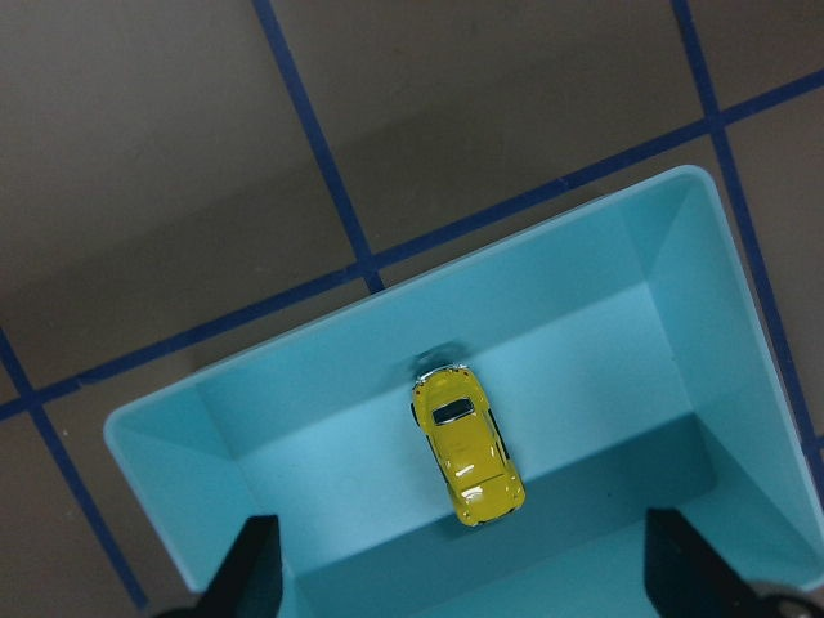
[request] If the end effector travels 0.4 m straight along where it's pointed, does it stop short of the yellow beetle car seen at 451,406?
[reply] no
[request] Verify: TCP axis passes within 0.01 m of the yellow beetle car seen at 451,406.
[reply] no
